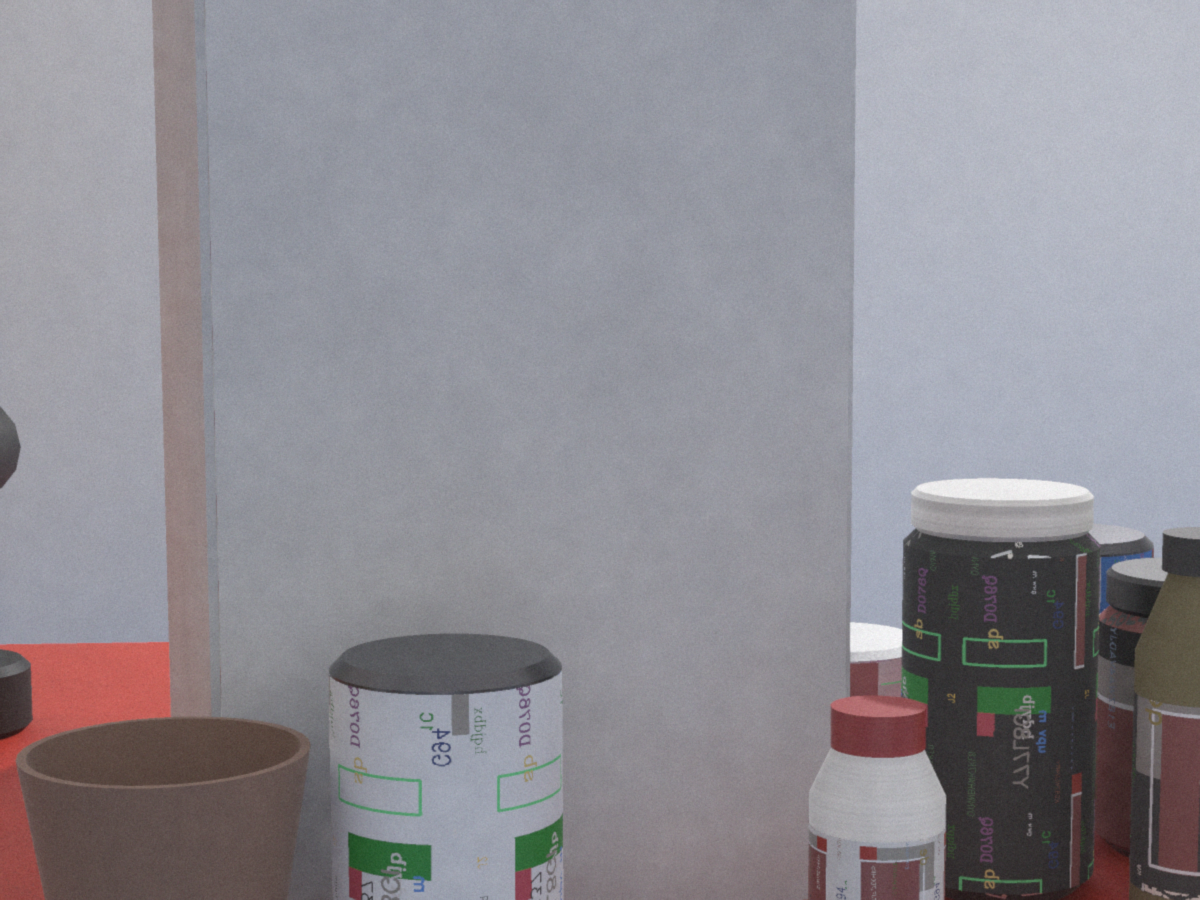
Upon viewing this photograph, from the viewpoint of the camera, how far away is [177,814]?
629mm

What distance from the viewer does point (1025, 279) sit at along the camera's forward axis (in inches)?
161.03

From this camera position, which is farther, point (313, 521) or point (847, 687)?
point (847, 687)

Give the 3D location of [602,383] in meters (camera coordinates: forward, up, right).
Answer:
(0.738, 0.023, 0.001)

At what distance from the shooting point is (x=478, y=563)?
0.733 metres

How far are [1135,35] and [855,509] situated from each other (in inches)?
41.16

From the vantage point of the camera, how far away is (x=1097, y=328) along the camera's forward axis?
406.9 cm

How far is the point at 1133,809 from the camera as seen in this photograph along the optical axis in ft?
2.446

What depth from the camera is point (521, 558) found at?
737 mm

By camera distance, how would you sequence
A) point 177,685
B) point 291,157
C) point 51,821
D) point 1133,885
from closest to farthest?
point 51,821 < point 291,157 < point 1133,885 < point 177,685

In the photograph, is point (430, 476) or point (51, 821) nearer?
point (51, 821)

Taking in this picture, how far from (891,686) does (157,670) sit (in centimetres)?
40.7

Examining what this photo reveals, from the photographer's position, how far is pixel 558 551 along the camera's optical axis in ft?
2.430

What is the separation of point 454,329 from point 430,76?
85mm

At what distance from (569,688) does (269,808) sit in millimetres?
136

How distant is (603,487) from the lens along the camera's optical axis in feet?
2.436

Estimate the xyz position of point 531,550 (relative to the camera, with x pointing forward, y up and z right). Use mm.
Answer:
(738, -35, -24)
